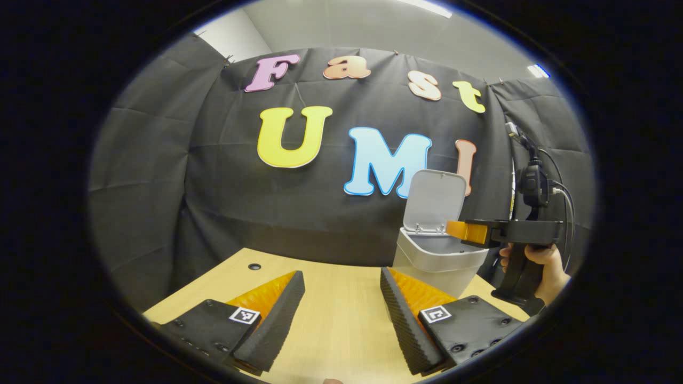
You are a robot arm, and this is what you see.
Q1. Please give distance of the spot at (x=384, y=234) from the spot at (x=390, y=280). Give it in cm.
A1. They're about 65 centimeters apart.

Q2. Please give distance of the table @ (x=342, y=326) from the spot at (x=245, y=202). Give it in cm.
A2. They're about 69 centimeters apart.

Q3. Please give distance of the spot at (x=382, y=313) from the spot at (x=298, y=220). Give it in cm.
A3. They're about 54 centimeters apart.

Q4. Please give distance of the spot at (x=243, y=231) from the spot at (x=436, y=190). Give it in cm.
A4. They're about 86 centimeters apart.

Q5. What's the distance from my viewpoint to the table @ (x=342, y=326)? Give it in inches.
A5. That's 14 inches.

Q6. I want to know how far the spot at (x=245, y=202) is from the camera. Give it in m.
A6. The camera is 0.71 meters from the spot at (x=245, y=202).

